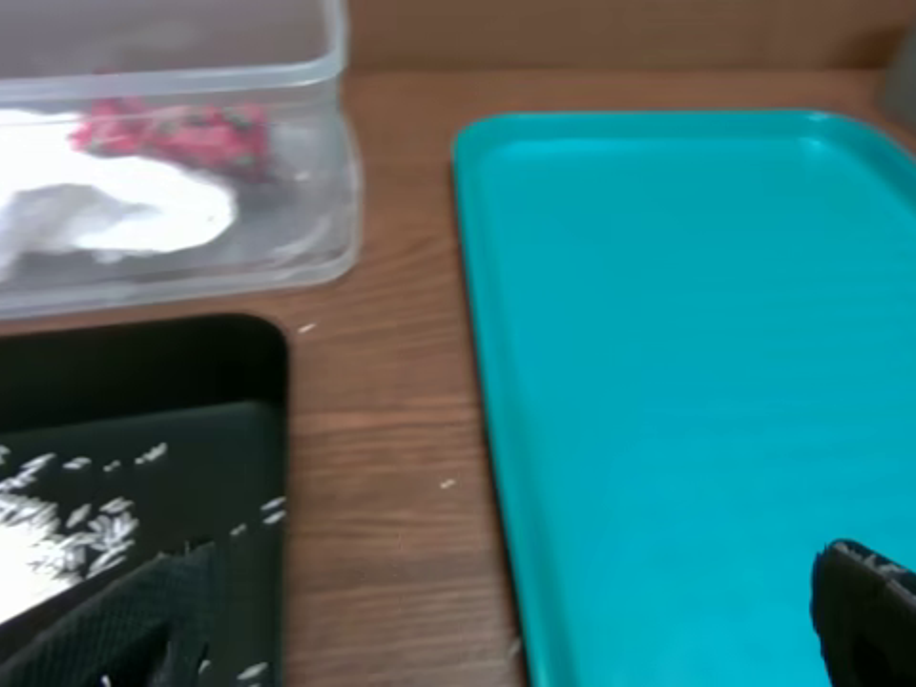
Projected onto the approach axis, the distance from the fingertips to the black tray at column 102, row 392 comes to 13.5 centimeters.
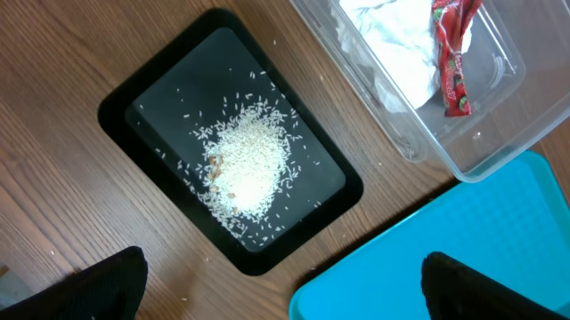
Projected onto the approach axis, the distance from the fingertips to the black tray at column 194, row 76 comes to 28.1 centimeters.
